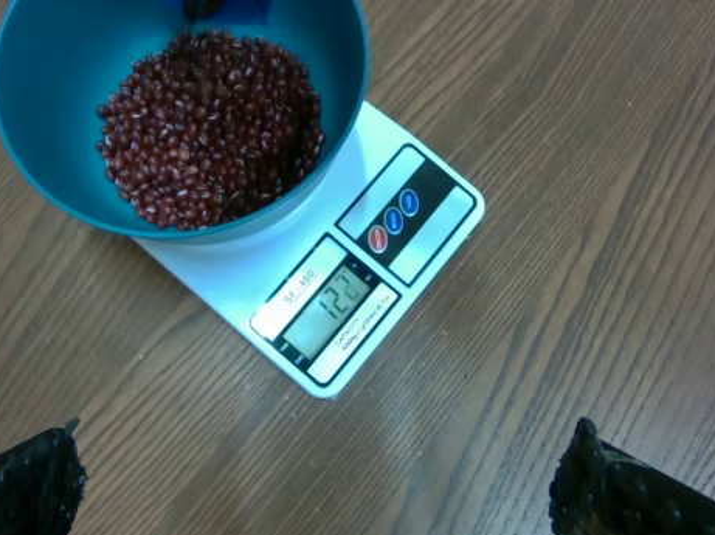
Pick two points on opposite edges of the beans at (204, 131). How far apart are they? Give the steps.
Physical size ≈ 12.1 cm
Endpoints: (116, 186), (306, 68)
Size in pixels = √((306 − 116)² + (186 − 68)²) = 224 px
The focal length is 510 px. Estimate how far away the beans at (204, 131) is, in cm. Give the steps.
Depth = focal length × physical size ÷ size in pixels = 510 × 12.1 ÷ 224 = 27.5 cm
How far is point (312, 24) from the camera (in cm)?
26.5
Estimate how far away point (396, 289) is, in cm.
28.4
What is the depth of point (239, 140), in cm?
26.0
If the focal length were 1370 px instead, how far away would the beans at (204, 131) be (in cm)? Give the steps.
Depth = focal length × physical size ÷ size in pixels = 1370 × 12.1 ÷ 224 = 74.0 cm
